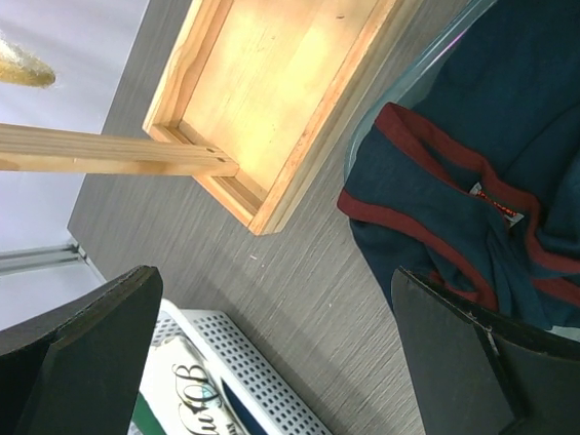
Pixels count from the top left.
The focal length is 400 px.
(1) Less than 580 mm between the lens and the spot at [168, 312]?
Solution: yes
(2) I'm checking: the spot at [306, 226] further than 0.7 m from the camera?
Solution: no
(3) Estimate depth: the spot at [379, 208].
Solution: 31.5 cm
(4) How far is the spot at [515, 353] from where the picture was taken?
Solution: 7.2 cm
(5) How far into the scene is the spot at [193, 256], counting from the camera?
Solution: 58.1 cm
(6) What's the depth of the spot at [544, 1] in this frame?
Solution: 25.2 cm
